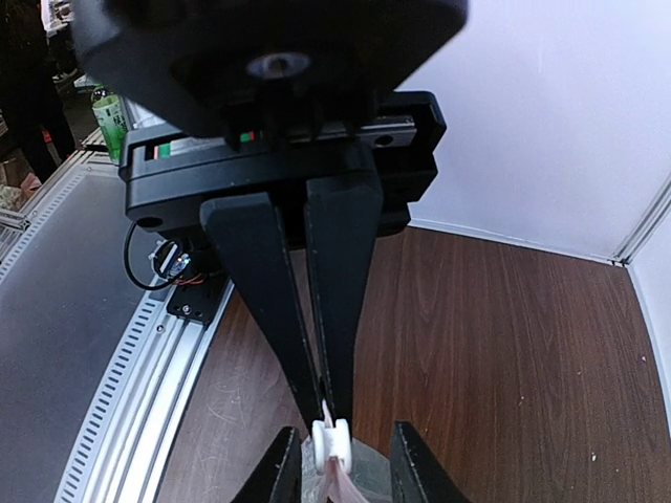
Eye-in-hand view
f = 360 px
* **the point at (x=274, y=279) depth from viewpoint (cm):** 9
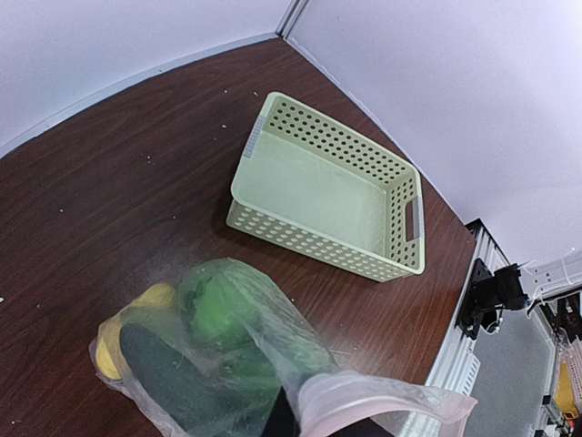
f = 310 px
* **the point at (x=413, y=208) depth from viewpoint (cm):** 48
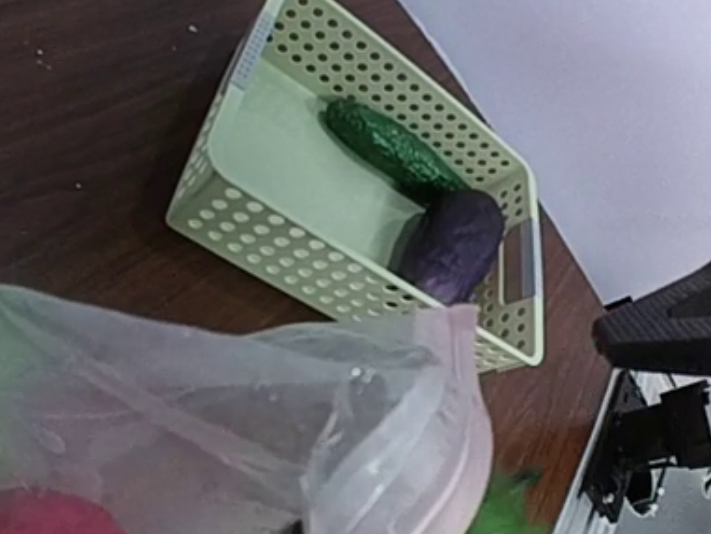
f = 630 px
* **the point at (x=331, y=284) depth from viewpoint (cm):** 41
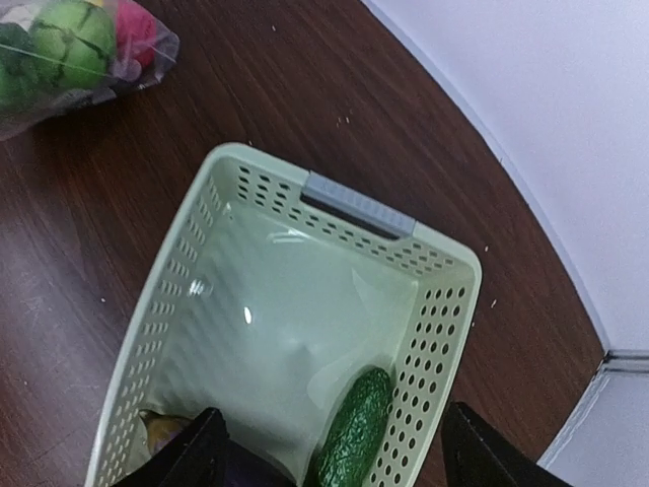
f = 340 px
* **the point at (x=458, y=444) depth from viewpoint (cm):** 8
